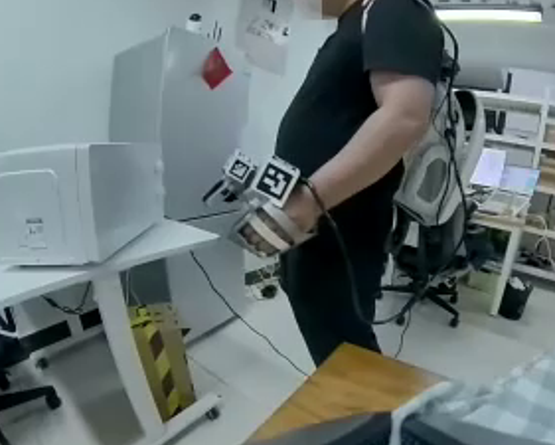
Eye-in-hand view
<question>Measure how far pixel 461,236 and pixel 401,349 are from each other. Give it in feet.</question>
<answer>2.7 feet</answer>
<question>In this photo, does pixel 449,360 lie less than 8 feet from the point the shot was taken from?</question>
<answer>yes</answer>
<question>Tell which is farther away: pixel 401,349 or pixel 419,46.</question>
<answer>pixel 401,349</answer>
